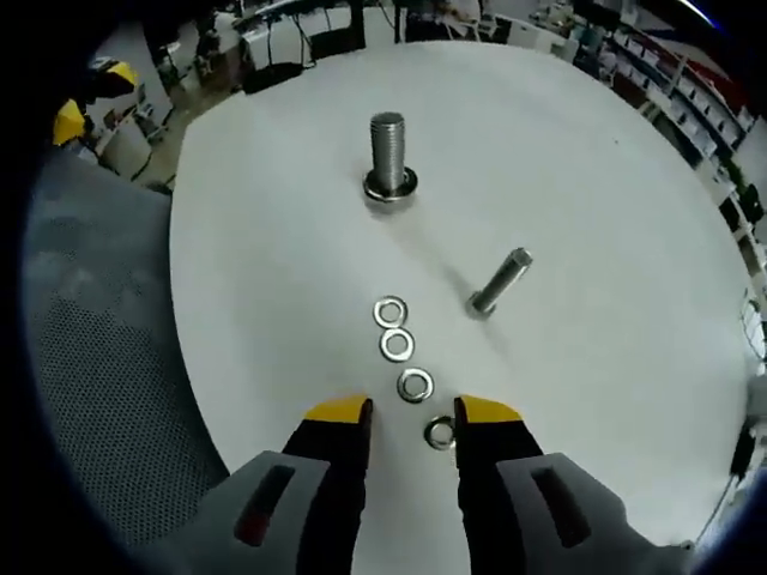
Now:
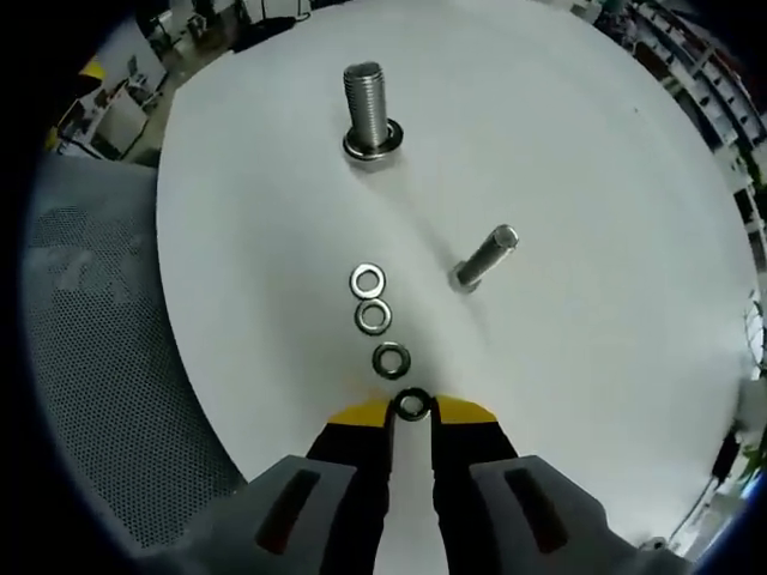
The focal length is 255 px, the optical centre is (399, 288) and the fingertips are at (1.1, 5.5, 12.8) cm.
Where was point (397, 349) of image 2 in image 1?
[421, 375]
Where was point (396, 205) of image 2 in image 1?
[414, 243]
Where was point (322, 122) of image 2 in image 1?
[340, 167]
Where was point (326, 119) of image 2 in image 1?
[343, 164]
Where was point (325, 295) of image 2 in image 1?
[346, 325]
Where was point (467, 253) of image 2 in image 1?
[483, 283]
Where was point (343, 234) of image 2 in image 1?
[365, 269]
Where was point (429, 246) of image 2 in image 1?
[446, 278]
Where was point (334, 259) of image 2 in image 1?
[356, 292]
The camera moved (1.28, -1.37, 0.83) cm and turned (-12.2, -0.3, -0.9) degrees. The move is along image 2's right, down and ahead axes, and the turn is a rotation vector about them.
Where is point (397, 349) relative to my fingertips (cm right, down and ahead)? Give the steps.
Match in image 1: (421, 375)
Lens distortion: small
With the camera's turn undone = (421, 375) rotated by (12.2, 0.3, 0.9) degrees = (420, 318)
Parallax in y = 318 - 349 = -31 px
Pixels from centre = 318 - 288 = 30 px
Depth = (focal length * move down - pixels from centre * move ahead) / parallax = (255 * (-1.37) - 30 * 0.83) / (-31) = (-349.35 - 24.9) / (-31) = -374.25 / (-31) = 12.1 cm
Right of the camera = (x - centre x) * depth / focal length = (397 - 399) * 12.1 / 255 = -0.1 cm
Down from the camera = (y - centre y) * depth / focal length = (349 - 288) * 12.1 / 255 = 2.9 cm
From the fingertips = (right, down, depth) - fingertips = (-0.1, 2.9, 12.1) - (1.1, 5.5, 12.8) = (-1.2, -2.6, -0.7) cm
Between the fingers? no
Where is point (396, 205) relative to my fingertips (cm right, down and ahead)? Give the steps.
Match in image 1: (414, 243)
Lens distortion: too large to triangulate
Estimated depth ~ 14.4 cm
Right of the camera ~ -0.2 cm
Down from the camera ~ -4.9 cm
From the fingertips = (right, down, depth) - fingertips = (-0.2, -4.9, 14.4) - (1.1, 5.5, 12.8) = (-1.3, -10.4, 1.6) cm
Between the fingers? no
